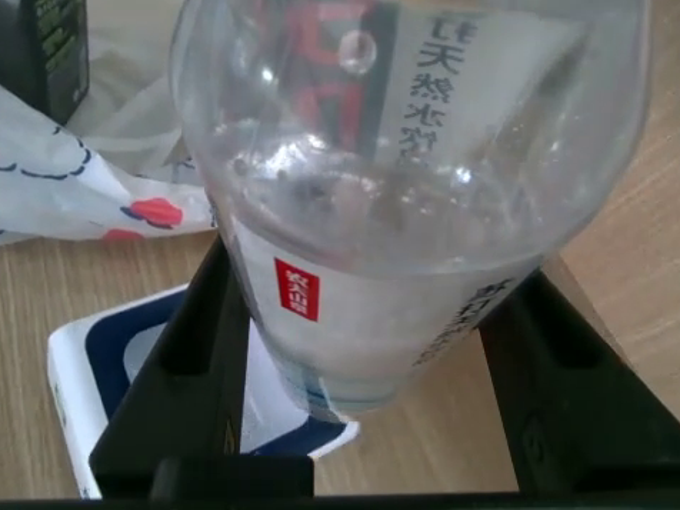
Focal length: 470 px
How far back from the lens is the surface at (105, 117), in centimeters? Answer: About 29.9 centimeters from the camera.
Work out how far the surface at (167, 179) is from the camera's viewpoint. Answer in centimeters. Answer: 29.6 centimeters from the camera.
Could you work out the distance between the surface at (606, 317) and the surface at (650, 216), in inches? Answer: approx 3.6 inches
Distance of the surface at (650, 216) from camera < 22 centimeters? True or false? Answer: false
